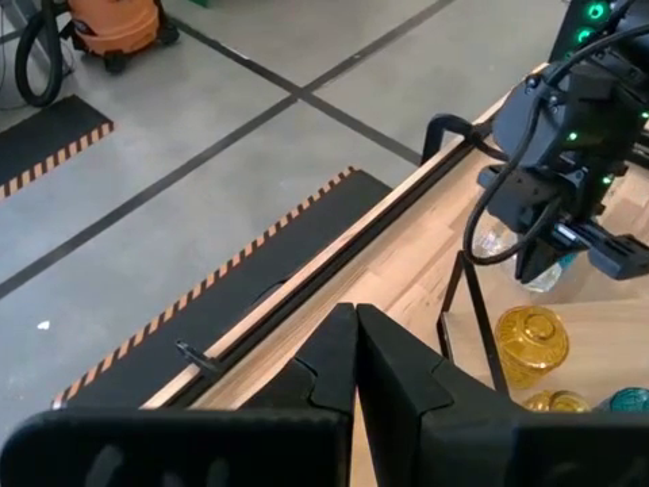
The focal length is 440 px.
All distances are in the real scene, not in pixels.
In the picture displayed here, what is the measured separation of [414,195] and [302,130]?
5.178 ft

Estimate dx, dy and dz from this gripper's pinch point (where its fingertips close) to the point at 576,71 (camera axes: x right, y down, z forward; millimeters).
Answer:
(171, -143, 203)

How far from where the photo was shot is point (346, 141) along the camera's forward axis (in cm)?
214.8

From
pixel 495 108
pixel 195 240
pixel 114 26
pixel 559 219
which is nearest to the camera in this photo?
pixel 559 219

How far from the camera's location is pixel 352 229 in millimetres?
702

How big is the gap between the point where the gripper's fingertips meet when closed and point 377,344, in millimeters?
29

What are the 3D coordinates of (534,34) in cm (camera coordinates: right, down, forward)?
(126.0, -125.3, 263.1)

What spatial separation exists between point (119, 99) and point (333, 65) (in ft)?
4.061

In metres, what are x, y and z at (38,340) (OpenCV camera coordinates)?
(-1.051, 0.355, 1.579)

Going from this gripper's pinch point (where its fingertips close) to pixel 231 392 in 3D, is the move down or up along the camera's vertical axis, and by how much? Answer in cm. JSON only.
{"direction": "down", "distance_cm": 17.3}

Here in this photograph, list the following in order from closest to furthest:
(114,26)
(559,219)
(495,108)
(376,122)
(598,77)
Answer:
(598,77) → (559,219) → (495,108) → (376,122) → (114,26)

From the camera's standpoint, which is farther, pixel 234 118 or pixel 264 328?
pixel 234 118

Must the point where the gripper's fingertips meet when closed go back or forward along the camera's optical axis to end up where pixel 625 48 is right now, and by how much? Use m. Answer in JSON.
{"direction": "forward", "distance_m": 0.220}

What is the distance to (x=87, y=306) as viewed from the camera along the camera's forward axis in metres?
1.656

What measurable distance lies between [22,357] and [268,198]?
111.3cm

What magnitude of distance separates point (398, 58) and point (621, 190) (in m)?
2.082

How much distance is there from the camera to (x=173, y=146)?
2.199 metres

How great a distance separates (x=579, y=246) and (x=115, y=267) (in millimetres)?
1740

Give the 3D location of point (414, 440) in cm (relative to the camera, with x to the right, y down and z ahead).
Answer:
(1.3, 2.8, 6.3)

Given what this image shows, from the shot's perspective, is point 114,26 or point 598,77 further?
point 114,26

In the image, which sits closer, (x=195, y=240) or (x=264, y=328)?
(x=264, y=328)

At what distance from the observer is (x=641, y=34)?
12.52 inches

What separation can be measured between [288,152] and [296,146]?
5.2cm

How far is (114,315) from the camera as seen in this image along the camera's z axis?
1625 millimetres

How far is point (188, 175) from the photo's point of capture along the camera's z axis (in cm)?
206.2

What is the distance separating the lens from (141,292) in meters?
1.677

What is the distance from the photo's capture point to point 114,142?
7.340ft
